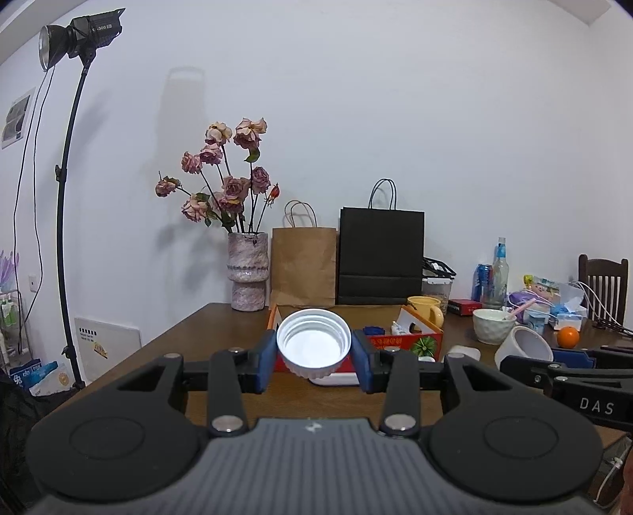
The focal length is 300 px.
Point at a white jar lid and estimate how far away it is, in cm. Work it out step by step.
Pixel: (313, 343)
Edges: (282, 357), (348, 326)
Apparent size = √((348 - 282)² + (357 - 326)²) = 73 px
Actual size ≈ 3.8 cm
Distance = focal length × actual size / apparent size = 300 × 3.8 / 73 = 15.6 cm
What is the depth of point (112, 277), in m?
1.015
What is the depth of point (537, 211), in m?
0.919
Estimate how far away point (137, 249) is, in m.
0.999
